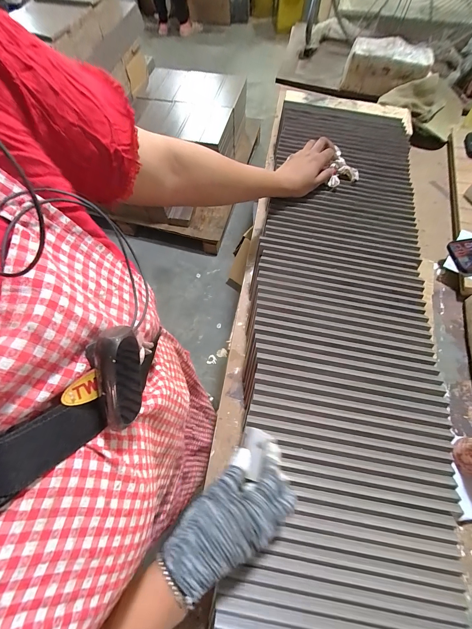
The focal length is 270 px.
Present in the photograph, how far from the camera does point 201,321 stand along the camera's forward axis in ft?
5.019

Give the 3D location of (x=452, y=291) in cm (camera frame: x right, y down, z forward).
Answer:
(48.1, -5.1, 59.4)

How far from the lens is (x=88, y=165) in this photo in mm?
234

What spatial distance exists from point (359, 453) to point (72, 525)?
0.363m

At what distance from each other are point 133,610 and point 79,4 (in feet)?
8.553

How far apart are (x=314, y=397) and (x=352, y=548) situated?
0.186 metres

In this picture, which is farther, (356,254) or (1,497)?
(356,254)

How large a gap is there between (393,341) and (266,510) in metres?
0.325

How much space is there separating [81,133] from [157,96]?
80.57 inches

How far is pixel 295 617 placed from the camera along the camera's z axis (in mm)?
312

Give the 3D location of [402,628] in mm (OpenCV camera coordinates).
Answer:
(195, 368, 313)

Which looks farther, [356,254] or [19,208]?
[356,254]

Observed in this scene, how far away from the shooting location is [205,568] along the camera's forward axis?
24.3 cm

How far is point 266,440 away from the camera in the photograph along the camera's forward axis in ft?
1.129

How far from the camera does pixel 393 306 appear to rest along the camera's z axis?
0.469 m

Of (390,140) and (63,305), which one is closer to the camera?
(63,305)

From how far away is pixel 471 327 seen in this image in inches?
21.20

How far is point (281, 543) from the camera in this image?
338 mm

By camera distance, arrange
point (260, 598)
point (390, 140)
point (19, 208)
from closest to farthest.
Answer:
point (19, 208), point (260, 598), point (390, 140)

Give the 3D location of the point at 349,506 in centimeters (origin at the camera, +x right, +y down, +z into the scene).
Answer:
(15.1, 25.7, 35.7)

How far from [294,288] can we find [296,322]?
66 millimetres

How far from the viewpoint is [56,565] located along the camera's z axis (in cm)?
14.0

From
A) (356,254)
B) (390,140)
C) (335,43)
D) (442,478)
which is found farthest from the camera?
(335,43)
